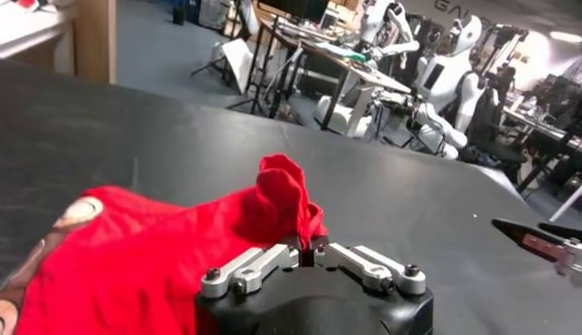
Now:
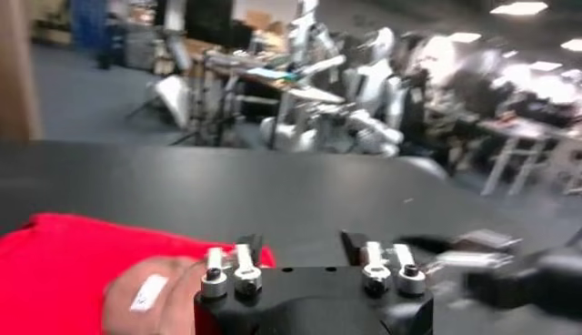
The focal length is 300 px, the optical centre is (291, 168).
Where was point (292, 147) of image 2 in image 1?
[346, 131]
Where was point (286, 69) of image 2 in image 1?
[354, 48]
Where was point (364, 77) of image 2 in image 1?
[441, 68]
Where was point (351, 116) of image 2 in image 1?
[418, 108]
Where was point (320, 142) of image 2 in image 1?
[376, 131]
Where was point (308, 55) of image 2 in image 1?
[380, 37]
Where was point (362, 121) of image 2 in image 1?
[428, 116]
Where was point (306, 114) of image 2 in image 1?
[370, 98]
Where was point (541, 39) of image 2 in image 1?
out of view
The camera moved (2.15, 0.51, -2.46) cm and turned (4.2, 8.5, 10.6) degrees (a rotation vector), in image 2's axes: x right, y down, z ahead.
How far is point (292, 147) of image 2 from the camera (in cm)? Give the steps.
Same point in image 1: (346, 131)
Lens distortion: small
With the camera's turn undone = (346, 131) rotated by (-4.2, -8.5, -10.6) degrees = (295, 148)
Parallax in x = 295 − 292 = 3 px, too small to triangulate
Depth ≈ 198.6 cm
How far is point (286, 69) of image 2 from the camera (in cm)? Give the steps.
Same point in image 1: (354, 48)
Lens distortion: small
With the camera's turn undone = (354, 48) rotated by (-4.2, -8.5, -10.6) degrees = (288, 69)
Parallax in x = 288 − 286 = 2 px, too small to triangulate
Depth ≈ 297.5 cm
